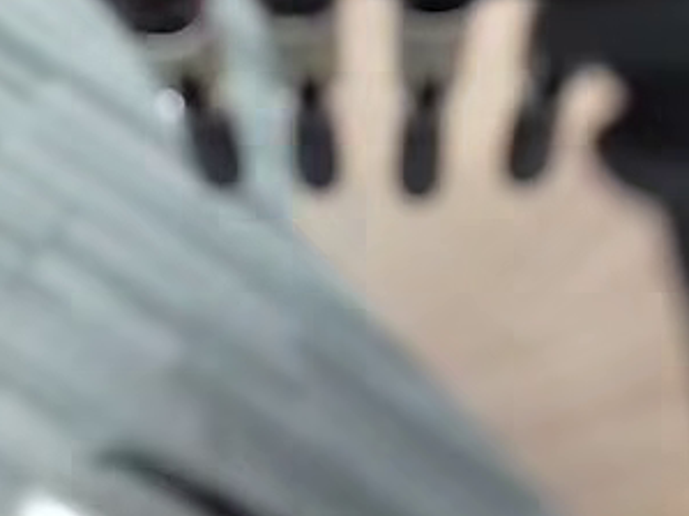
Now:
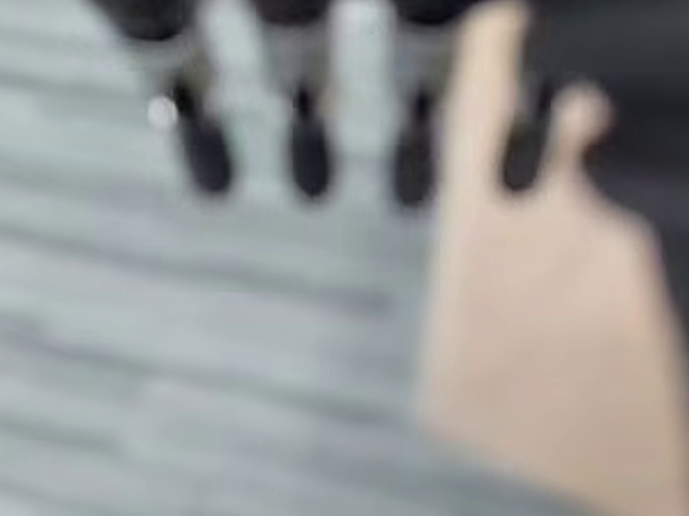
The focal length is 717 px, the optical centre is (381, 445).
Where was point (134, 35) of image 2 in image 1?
on the gripper
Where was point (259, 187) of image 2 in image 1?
out of view
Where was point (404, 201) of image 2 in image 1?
on the gripper
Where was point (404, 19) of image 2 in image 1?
on the gripper
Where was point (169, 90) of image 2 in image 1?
on the gripper
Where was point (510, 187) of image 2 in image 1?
on the gripper
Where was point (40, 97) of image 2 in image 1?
out of view
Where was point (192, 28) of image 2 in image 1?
on the gripper
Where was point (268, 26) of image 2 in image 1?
on the gripper
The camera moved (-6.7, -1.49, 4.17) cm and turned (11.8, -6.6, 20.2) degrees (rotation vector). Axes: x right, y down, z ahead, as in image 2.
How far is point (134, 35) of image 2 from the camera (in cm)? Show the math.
Match in image 1: it moves with the camera, so can't triangulate
Depth ≈ 10.4 cm
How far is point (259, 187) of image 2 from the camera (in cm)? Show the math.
Match in image 1: out of view, so can't triangulate
Depth ≈ 70.2 cm
